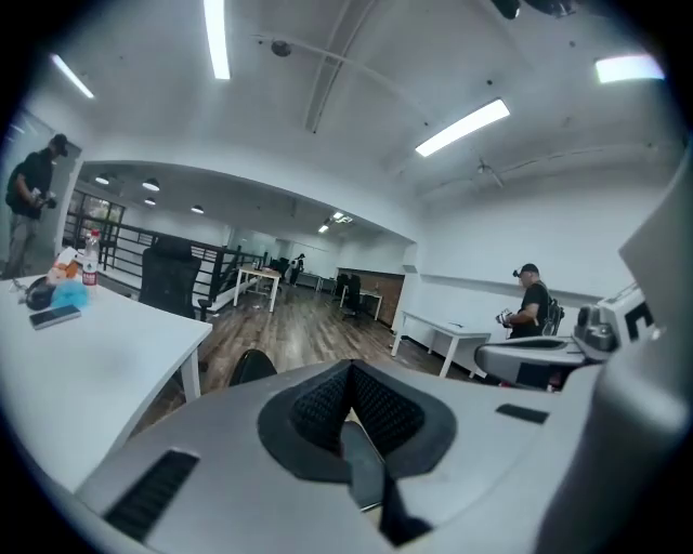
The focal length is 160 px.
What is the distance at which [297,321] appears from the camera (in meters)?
2.995

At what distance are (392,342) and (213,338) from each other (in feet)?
9.626

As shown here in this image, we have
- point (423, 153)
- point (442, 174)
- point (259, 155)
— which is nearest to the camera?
point (423, 153)

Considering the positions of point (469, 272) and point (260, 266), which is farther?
point (260, 266)

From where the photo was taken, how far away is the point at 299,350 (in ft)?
6.481

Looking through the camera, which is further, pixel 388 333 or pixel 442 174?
pixel 388 333

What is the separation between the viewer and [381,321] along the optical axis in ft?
14.286

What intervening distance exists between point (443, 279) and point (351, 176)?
2.633 meters

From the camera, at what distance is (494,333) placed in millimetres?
1879

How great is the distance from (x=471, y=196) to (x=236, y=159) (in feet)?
13.778

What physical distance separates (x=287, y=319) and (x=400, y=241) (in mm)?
3425

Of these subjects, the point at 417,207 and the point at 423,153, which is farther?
the point at 417,207

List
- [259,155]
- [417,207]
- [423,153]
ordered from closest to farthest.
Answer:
[423,153] < [259,155] < [417,207]

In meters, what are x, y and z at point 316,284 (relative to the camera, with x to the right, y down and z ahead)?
(-1.298, 0.182, 6.297)

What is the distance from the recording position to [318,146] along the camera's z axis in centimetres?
247.7

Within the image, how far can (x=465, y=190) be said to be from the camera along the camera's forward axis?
2.607m

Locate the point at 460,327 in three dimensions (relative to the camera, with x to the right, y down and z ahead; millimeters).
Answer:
(1515, 658, 1956)

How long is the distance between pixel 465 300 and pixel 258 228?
594.2cm

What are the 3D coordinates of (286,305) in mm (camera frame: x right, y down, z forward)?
(-1580, 655, 3892)

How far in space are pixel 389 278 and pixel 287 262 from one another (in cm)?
332.7

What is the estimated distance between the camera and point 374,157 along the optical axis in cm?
279.7

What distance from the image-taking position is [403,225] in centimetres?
326.0

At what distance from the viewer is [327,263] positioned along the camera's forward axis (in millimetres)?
6065
